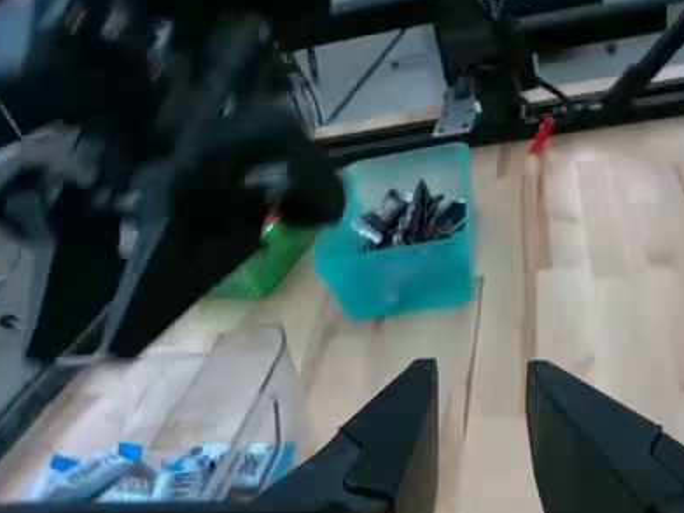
how about the spot at pixel (51, 403), is it farther than 20 centimetres from the camera
Yes

How far is the spot at pixel (18, 267) located from the spot at pixel (448, 2)? A rough figure will do. Say it as you would aloud.
Three hundred twenty-eight centimetres

Which has the larger depth value, the spot at pixel (18, 267) or the spot at pixel (648, 140)?
The spot at pixel (18, 267)

Is the spot at pixel (649, 105) more than 31 centimetres from where the picture was taken?
Yes

Along the camera's optical axis, how much farther is the spot at pixel (2, 268) than the spot at pixel (448, 2)? A rough figure will do. Say it as you would aloud.
Two hundred seventy-five centimetres

I'm wondering how far the spot at pixel (648, 140) is from the spot at pixel (649, 105). A rough figure will do. Say it as you would aloud.
Six centimetres

How much distance lies between the spot at pixel (51, 403) and the spot at pixel (572, 382), point to point? A rough figure will do. Say it as you would aloud.
Fifty-two centimetres

